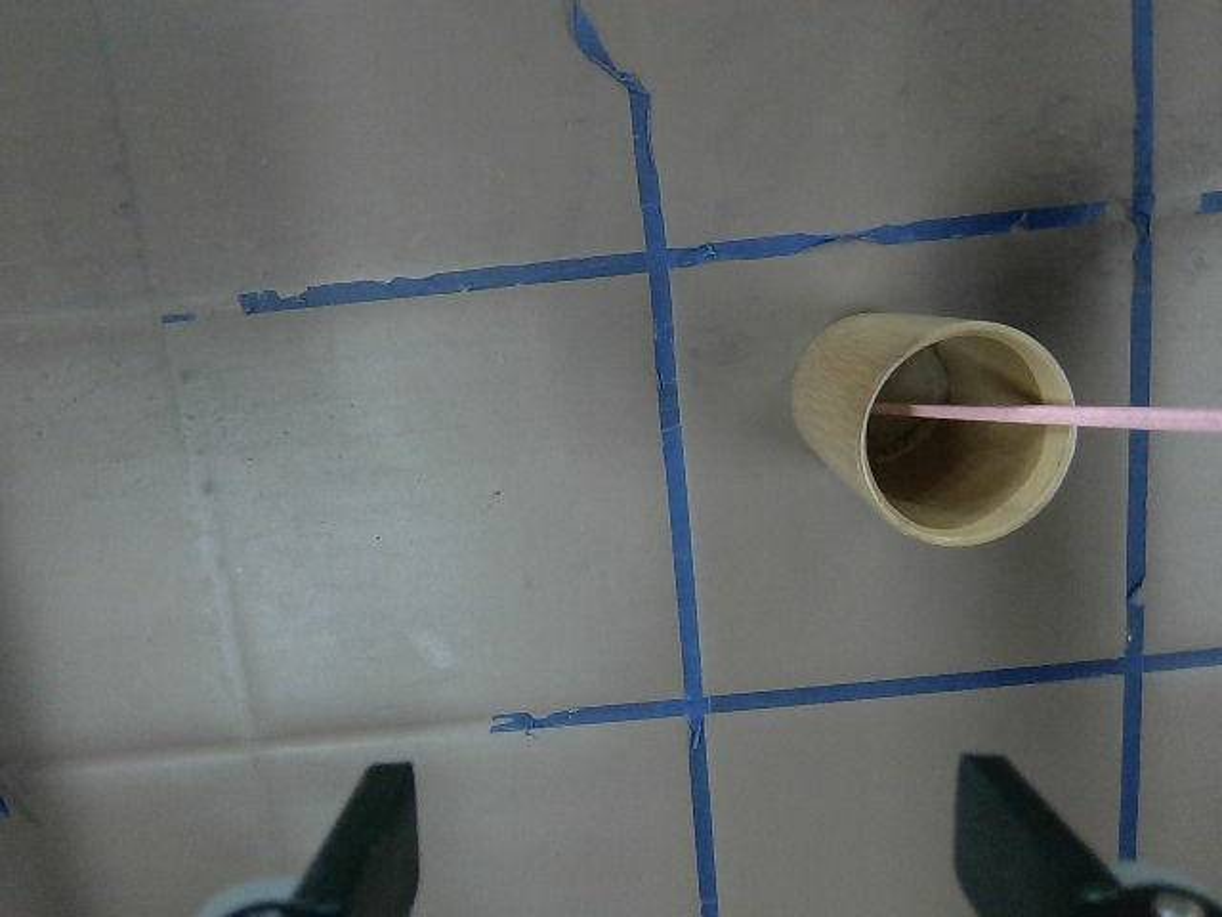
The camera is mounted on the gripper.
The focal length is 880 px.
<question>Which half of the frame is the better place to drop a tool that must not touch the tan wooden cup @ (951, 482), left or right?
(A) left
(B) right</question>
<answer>A</answer>
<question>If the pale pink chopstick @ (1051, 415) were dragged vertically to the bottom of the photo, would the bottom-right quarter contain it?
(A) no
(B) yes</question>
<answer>B</answer>
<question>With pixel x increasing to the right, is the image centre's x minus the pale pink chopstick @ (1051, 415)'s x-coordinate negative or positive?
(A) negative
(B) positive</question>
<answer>A</answer>
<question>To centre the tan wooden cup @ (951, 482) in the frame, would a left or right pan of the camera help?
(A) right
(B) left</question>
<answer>A</answer>
